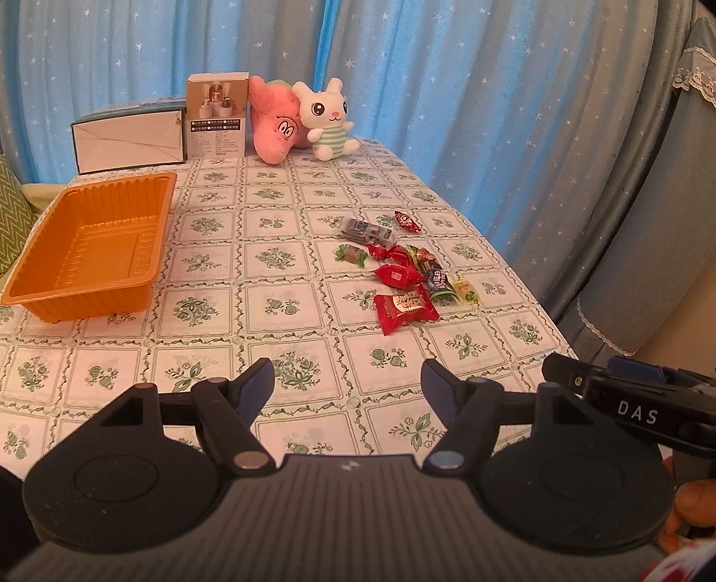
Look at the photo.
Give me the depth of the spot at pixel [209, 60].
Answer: 29.5 inches
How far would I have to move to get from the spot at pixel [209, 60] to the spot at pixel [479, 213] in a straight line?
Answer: 41.2 inches
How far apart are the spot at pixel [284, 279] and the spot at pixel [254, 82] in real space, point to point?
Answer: 18.6 inches
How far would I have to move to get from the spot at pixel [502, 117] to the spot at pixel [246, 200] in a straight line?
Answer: 32.2 inches
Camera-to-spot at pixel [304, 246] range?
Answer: 18.6 inches
